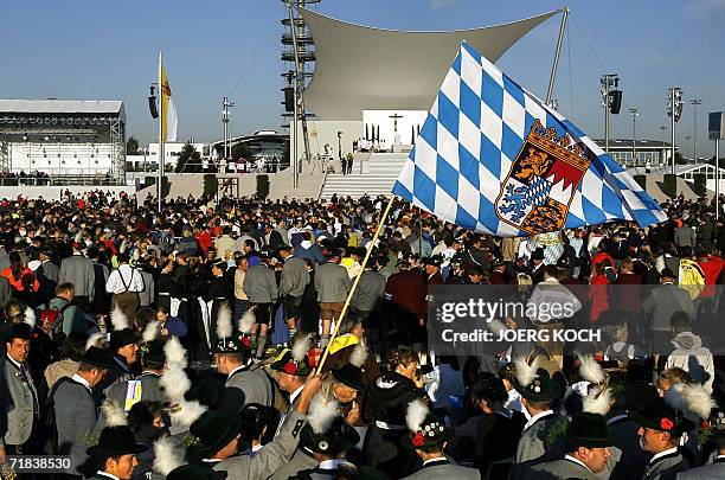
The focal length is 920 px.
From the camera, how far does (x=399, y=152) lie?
127 feet

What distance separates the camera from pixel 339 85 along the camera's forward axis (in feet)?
180

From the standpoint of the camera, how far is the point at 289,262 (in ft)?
33.5

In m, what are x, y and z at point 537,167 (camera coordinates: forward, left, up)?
(6.16, -1.16, 0.48)

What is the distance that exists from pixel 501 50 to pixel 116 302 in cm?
4430

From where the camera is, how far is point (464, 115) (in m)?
6.17

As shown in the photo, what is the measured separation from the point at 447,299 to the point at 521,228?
266cm

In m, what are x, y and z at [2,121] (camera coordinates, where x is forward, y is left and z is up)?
(41.19, 16.02, 5.28)

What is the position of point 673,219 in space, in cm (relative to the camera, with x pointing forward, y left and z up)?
(1633, -549, 36)

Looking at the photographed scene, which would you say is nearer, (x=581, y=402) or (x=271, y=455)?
(x=271, y=455)

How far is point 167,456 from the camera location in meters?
3.35

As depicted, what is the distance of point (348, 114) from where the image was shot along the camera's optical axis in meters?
55.9

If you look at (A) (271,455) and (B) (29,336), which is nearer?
(A) (271,455)

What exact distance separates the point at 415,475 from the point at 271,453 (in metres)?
0.62

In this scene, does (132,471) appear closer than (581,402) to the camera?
Yes

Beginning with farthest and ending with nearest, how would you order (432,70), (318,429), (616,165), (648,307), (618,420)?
(432,70), (648,307), (616,165), (618,420), (318,429)

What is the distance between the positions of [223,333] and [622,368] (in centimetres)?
279

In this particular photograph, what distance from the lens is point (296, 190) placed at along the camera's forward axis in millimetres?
33688

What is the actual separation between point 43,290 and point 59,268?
75 cm

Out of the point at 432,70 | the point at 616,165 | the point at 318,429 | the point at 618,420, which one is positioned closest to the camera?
the point at 318,429

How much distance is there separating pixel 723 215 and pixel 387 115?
29521mm

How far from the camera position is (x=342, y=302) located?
989 centimetres

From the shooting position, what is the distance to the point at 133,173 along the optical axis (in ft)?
172
